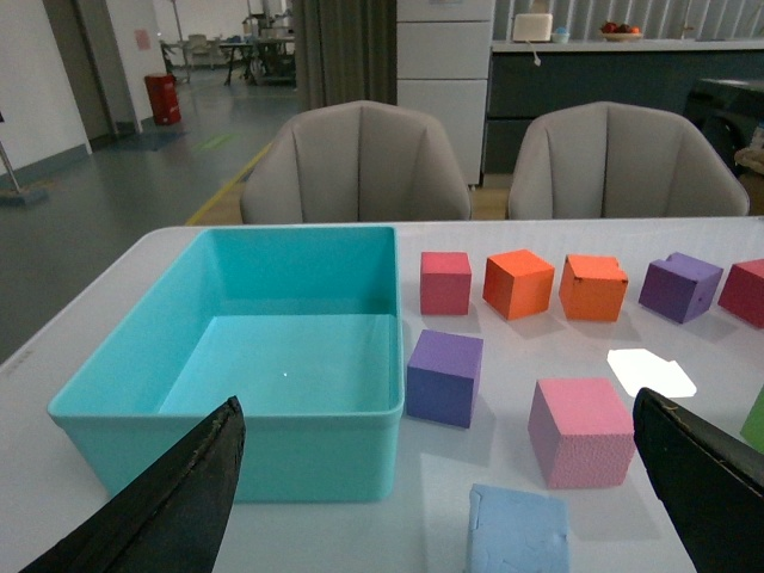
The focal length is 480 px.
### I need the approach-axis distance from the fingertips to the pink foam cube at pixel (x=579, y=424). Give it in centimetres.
17.5 cm

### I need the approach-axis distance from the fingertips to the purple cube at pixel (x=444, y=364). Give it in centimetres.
24.3 cm

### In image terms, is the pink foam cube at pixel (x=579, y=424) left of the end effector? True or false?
False

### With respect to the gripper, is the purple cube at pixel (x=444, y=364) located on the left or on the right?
Right

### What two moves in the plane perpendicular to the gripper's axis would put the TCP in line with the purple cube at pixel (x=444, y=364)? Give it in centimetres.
Right 4.5 cm and down 18.5 cm

